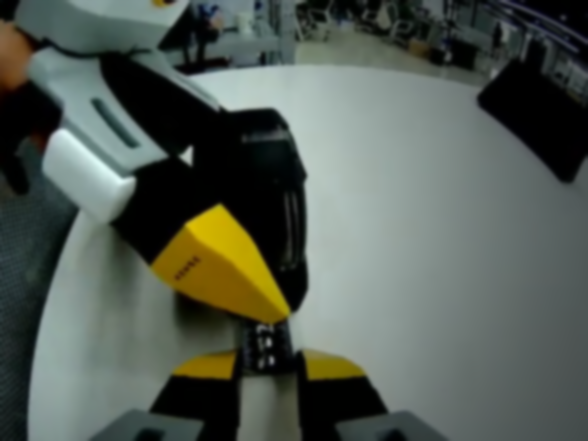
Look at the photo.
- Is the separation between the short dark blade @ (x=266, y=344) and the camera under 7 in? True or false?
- True.
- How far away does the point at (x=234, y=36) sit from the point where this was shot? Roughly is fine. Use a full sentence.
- Looking through the camera, the point at (x=234, y=36) is about 32 in away.
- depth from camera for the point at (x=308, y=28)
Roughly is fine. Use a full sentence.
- The range from the camera to the point at (x=308, y=28) is 137 in.
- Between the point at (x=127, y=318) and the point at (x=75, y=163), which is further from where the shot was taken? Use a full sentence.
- Given the point at (x=75, y=163) and the point at (x=127, y=318), the farther one from the lens is the point at (x=127, y=318).
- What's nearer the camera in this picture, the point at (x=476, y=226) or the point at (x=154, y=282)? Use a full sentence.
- Between the point at (x=154, y=282) and the point at (x=476, y=226), the nearer to the camera turns out to be the point at (x=154, y=282).
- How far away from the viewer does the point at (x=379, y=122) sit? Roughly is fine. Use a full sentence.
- The range from the camera to the point at (x=379, y=122) is 11 in.
